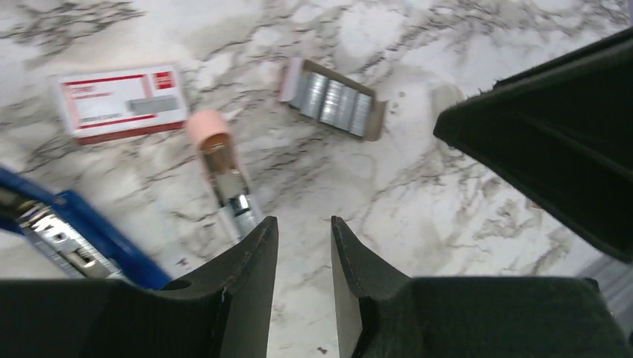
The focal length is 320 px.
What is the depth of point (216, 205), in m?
0.233
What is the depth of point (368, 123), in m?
0.267
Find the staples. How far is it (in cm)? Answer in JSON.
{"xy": [328, 101], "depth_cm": 25.4}
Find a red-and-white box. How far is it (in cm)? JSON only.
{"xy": [122, 102], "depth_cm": 19.4}
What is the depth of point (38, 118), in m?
0.192
